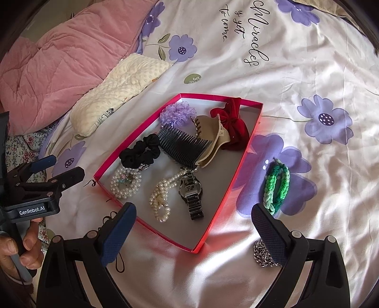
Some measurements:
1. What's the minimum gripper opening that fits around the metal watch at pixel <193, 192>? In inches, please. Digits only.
1.1
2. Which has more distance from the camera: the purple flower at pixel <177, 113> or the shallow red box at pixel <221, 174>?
purple flower
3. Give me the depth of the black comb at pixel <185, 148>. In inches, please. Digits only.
8.7
